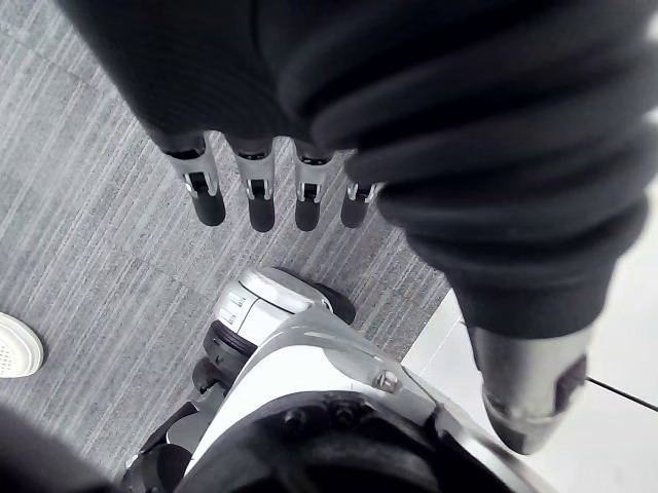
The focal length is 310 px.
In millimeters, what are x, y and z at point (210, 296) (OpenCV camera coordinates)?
(-245, 78, 595)

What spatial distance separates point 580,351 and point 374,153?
74 mm

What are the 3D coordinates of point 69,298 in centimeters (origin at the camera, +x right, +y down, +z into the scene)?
(-49.7, 7.9, 57.6)

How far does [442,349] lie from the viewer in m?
0.53

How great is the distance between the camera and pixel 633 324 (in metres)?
0.27

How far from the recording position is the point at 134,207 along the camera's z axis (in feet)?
1.87

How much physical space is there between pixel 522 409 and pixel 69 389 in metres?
0.79

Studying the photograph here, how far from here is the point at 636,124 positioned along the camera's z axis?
0.05m

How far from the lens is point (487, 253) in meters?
0.07

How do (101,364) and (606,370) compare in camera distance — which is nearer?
(606,370)

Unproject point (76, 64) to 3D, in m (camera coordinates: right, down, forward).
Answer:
(-0.459, -0.336, 0.542)

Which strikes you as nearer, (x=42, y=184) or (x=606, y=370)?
(x=606, y=370)

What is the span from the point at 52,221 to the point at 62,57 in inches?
11.36

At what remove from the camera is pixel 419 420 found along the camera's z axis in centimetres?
10.4

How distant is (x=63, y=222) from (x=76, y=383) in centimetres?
30.8

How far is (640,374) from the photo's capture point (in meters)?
0.25

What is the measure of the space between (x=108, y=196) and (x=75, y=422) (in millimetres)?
447

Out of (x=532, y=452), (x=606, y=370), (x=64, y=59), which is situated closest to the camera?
(x=532, y=452)

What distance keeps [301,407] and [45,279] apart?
70.0 cm

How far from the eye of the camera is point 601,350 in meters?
0.28

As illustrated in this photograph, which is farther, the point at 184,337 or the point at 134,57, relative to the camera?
the point at 184,337

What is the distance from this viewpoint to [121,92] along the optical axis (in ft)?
0.26

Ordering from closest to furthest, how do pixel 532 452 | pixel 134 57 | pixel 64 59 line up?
1. pixel 134 57
2. pixel 532 452
3. pixel 64 59
